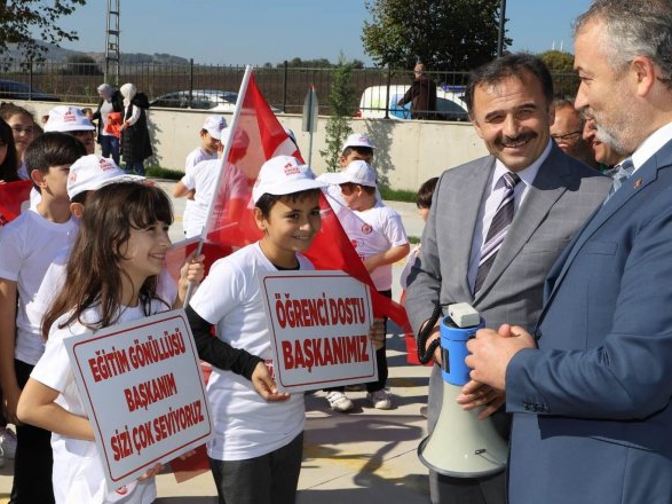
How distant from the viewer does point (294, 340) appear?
11.4 feet

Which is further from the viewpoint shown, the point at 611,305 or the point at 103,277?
the point at 103,277

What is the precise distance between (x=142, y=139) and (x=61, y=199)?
1534 centimetres

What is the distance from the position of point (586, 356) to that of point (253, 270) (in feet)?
5.34

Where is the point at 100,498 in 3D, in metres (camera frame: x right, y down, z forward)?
(-0.71, 0.74, 2.83)

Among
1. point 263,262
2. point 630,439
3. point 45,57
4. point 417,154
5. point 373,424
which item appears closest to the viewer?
point 630,439

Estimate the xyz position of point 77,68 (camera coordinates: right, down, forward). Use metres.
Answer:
(-6.81, -4.84, 24.86)

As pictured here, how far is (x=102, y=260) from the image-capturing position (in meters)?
2.99

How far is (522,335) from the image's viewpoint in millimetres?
2336

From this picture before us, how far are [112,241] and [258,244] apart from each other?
2.38 feet

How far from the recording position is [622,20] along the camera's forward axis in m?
2.16

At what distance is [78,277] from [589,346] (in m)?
1.60

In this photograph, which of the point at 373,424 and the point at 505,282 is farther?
the point at 373,424

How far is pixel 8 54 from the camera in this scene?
2862 cm

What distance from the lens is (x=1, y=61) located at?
88.2 feet

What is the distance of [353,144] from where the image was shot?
23.6ft

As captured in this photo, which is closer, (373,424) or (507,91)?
(507,91)

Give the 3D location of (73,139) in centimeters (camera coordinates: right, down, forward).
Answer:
(-125, -54, 450)

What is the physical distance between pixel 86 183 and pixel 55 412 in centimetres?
116

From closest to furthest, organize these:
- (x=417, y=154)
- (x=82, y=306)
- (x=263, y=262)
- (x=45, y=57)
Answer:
(x=82, y=306), (x=263, y=262), (x=417, y=154), (x=45, y=57)

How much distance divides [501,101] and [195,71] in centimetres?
1939

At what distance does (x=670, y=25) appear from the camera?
213cm

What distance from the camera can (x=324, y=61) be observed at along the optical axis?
4287 cm
